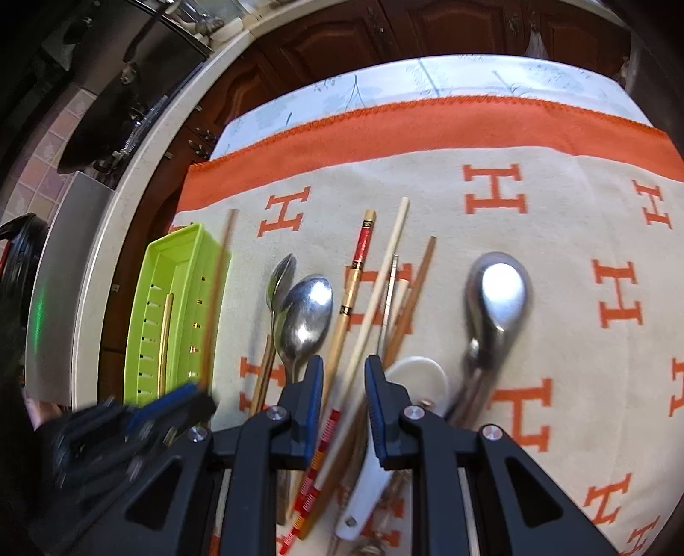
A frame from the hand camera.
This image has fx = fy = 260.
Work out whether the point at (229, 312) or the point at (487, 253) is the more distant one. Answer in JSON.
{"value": "point at (229, 312)"}
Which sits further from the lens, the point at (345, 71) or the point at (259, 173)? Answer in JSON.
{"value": "point at (345, 71)"}
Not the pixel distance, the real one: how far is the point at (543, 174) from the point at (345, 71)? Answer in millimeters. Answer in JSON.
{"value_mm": 707}
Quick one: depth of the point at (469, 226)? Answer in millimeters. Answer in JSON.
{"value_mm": 154}
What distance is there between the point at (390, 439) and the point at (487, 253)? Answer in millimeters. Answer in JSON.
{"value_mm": 125}
